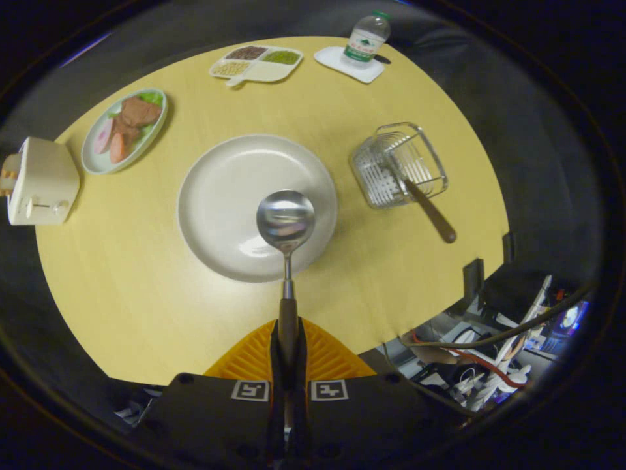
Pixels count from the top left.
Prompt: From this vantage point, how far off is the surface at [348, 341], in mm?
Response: It's 291 mm away.

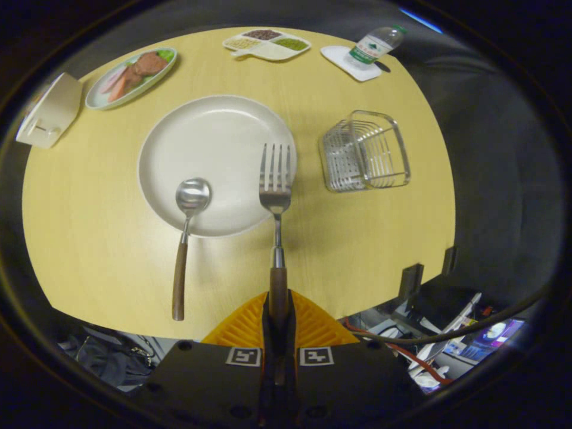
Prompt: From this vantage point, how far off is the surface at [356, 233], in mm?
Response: It's 290 mm away.

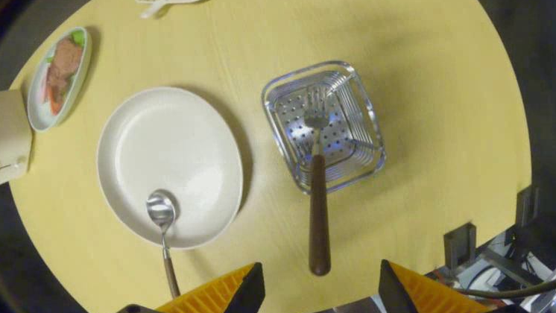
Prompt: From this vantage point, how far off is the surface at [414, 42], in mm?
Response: It's 258 mm away.

